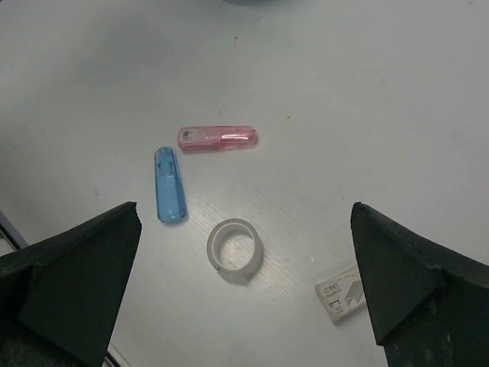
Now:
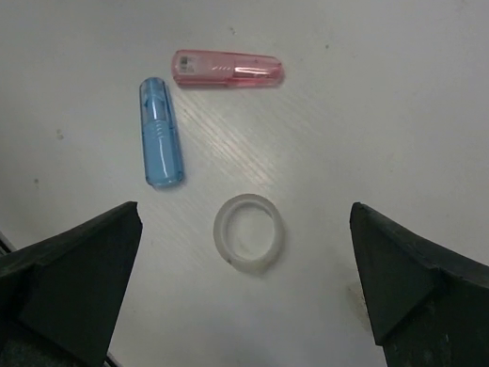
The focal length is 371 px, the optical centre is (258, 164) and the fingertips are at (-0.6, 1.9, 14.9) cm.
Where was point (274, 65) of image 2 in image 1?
[249, 131]
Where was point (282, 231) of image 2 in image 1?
[261, 247]
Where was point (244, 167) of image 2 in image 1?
[230, 204]
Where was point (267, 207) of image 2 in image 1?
[247, 228]
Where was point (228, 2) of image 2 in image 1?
[217, 95]
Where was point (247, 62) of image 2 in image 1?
[231, 131]
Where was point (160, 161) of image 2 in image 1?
[167, 202]
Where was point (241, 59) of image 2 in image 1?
[226, 130]
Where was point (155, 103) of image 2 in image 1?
[165, 163]
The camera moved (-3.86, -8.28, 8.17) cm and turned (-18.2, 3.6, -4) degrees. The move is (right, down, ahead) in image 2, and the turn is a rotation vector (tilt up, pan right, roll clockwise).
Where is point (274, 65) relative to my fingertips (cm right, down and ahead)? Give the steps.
In image 1: (249, 131)
Lens distortion: small
Corrected for the turn = (249, 131) rotated by (18.2, -3.6, 4) degrees = (231, 3)
Parallax in y = 3 - 65 = -62 px
Pixels from centre = 3 - 164 = -161 px
Depth = (focal length × move down - pixels from centre × move ahead) / parallax = (371 × (-8.28) - (-161) × 8.17) / (-62) = (-3071.88 - (-1315.37)) / (-62) = -1756.51 / (-62) = 28.3 cm
Right of the camera = (x - centre x) × depth / focal length = (274 - 258) × 28.3 / 371 = 1.2 cm
Down from the camera = (y - centre y) × depth / focal length = (65 - 164) × 28.3 / 371 = -7.6 cm
From the fingertips = (right, down, depth) - fingertips = (1.2, -7.6, 28.3) - (-0.6, 1.9, 14.9) = (1.8, -9.5, 13.4) cm
Would closing now pinch that exact spot? no
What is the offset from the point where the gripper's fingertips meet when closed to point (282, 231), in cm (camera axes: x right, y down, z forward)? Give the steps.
In image 1: (261, 247)
Lens distortion: small
Corrected for the turn = (261, 247) rotated by (18.2, -3.6, 4) degrees = (236, 127)
Parallax in y = 127 - 231 = -104 px
Pixels from centre = 127 - 164 = -37 px
Depth = (focal length × move down - pixels from centre × move ahead) / parallax = (371 × (-8.28) - (-37) × 8.17) / (-104) = (-3071.88 - (-302.29)) / (-104) = -2769.59 / (-104) = 26.6 cm
Right of the camera = (x - centre x) × depth / focal length = (282 - 258) × 26.6 / 371 = 1.7 cm
Down from the camera = (y - centre y) × depth / focal length = (231 - 164) × 26.6 / 371 = 4.8 cm
From the fingertips = (right, down, depth) - fingertips = (1.7, 4.8, 26.6) - (-0.6, 1.9, 14.9) = (2.3, 2.9, 11.7) cm
Would closing now pinch that exact spot? no
